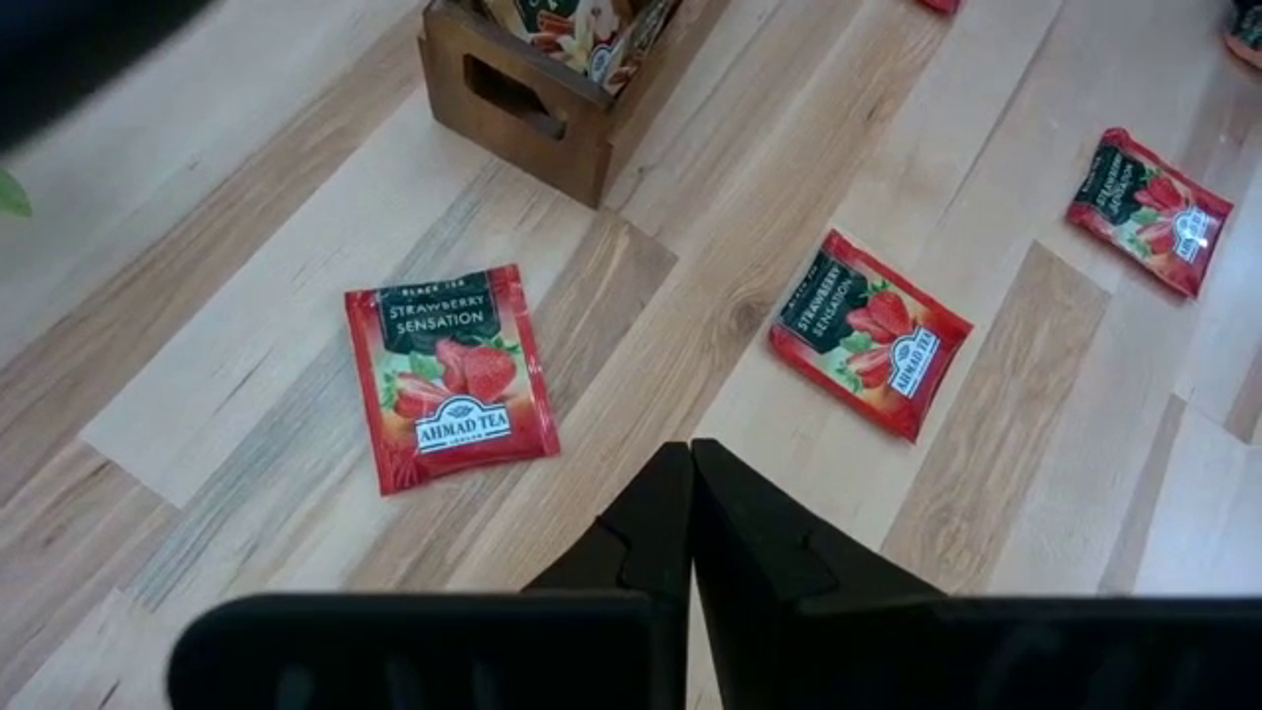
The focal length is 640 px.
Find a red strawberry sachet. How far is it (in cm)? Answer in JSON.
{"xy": [1136, 206], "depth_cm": 31.2}
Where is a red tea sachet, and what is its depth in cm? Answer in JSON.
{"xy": [458, 407], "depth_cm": 23.1}
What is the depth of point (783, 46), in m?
0.30
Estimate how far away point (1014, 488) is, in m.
0.27
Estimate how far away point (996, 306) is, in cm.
28.8
